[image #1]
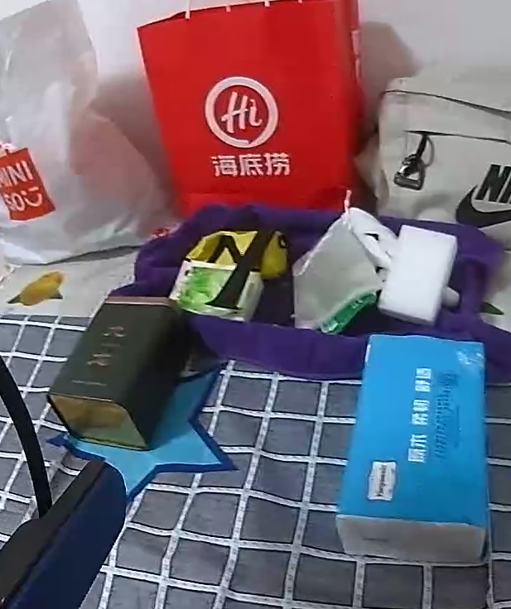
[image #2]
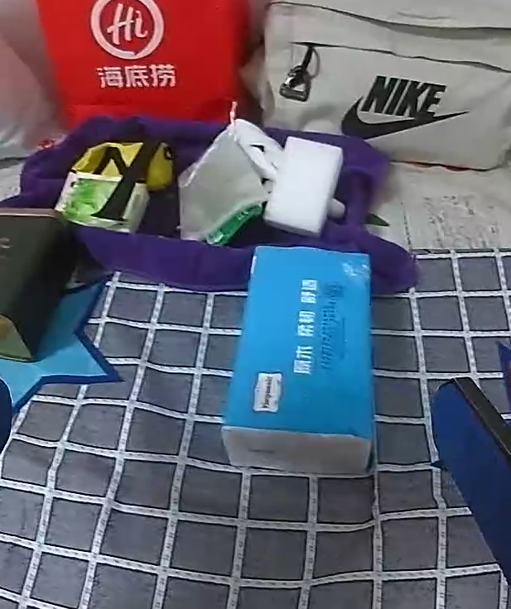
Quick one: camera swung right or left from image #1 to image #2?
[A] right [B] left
A
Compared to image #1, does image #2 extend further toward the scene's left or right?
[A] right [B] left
A
